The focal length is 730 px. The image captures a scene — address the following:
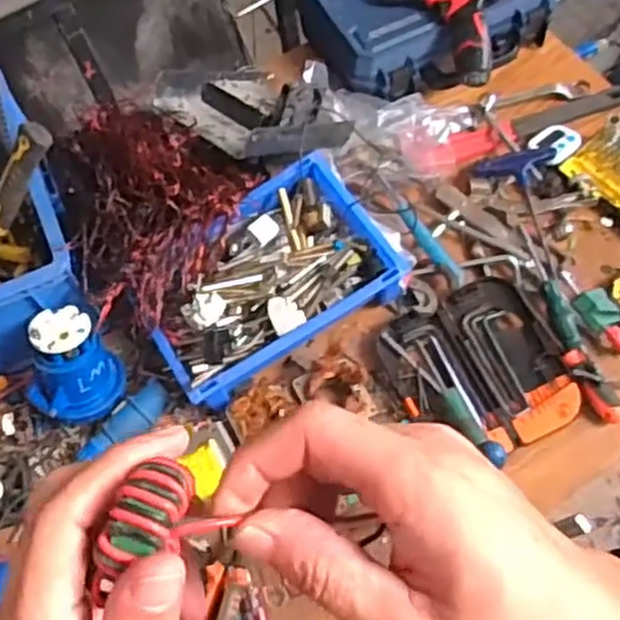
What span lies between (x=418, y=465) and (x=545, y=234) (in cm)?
87.3

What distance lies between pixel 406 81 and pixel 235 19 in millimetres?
646

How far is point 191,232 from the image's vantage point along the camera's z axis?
0.914 meters

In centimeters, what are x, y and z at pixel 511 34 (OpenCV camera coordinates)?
(31.6, -43.2, 111.8)

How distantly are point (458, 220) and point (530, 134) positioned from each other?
0.663 feet

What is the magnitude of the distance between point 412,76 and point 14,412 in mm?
728

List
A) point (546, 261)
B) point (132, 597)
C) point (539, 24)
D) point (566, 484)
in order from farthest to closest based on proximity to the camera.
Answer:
point (539, 24), point (546, 261), point (566, 484), point (132, 597)

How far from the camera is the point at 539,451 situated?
2.894 ft

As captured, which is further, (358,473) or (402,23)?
(402,23)

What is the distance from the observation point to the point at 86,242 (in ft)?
2.779

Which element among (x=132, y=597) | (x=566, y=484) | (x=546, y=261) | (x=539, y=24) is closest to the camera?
(x=132, y=597)

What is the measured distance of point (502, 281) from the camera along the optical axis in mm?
976

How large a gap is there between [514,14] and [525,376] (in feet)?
1.881

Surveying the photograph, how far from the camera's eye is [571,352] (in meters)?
0.915

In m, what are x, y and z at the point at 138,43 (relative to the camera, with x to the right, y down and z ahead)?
(-0.339, -0.527, 1.440)

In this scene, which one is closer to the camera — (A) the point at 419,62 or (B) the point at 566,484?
(B) the point at 566,484

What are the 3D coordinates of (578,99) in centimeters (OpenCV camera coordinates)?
(42.1, -33.0, 111.7)

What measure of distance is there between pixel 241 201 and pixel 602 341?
0.505 m

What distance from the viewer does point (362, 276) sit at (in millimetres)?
935

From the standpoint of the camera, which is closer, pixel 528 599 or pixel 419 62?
pixel 528 599

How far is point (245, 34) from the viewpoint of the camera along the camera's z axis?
5.266ft

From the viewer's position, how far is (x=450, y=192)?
104.2 centimetres

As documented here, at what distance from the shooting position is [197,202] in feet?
2.912
